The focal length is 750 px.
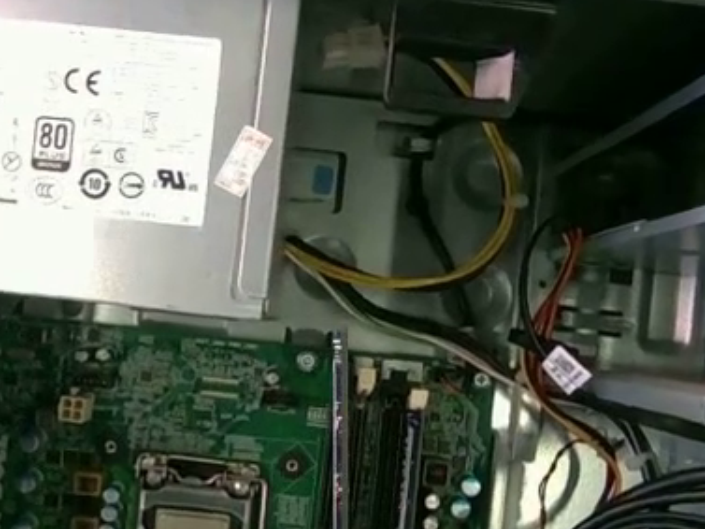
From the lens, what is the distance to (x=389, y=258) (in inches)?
12.54

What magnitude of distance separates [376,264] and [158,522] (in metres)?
0.139

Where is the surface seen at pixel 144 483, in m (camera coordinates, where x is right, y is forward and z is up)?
(-0.084, 0.291, -0.089)

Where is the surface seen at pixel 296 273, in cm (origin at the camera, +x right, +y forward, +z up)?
(-2.4, 31.3, -0.4)

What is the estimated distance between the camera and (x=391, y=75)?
173 mm

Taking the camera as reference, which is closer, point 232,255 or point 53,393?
point 232,255

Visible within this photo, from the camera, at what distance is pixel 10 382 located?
11.51 inches

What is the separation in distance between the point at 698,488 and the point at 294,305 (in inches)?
6.42

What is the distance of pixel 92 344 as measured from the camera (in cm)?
29.6

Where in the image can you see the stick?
[341,470]

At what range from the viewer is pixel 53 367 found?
295 mm

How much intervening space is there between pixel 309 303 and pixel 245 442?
0.207 feet

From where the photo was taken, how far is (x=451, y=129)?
0.326m

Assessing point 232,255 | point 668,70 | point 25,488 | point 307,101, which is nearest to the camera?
point 232,255

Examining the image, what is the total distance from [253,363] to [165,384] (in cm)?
3.7

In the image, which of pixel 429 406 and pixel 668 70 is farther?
pixel 429 406

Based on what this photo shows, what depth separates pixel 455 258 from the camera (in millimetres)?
321

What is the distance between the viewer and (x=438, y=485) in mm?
295
